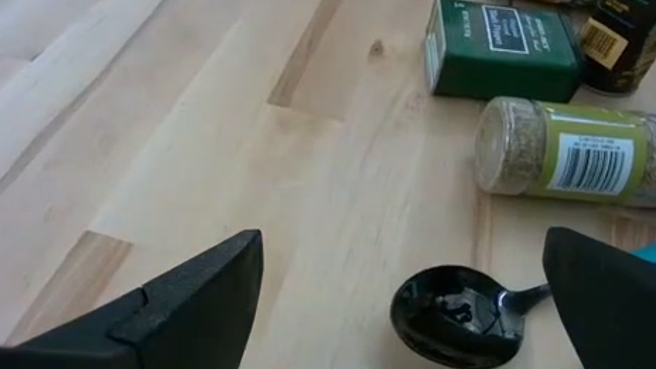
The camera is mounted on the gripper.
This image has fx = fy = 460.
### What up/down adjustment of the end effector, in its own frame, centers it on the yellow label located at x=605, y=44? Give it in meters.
up by 0.032 m

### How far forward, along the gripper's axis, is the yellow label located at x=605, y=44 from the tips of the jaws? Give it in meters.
0.175 m

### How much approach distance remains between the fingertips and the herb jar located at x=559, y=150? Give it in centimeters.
8.9 cm

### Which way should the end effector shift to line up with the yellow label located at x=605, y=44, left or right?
right

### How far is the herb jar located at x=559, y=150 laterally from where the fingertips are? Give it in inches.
right by 2.9 in

